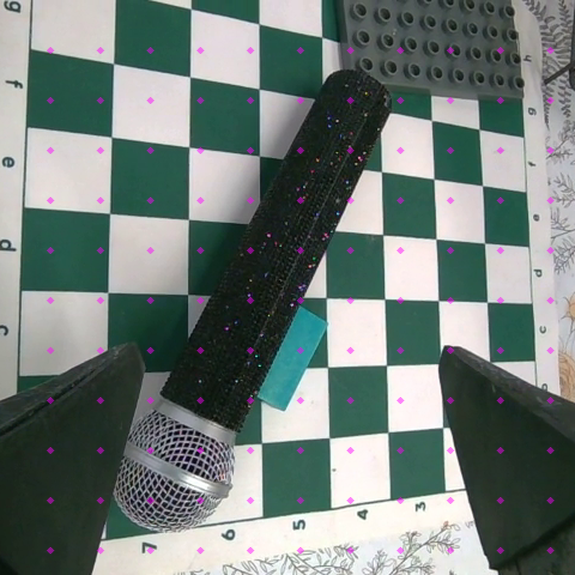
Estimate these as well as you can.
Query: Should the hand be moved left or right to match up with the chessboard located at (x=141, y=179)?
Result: left
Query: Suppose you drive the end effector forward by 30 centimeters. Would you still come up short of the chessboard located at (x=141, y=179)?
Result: no
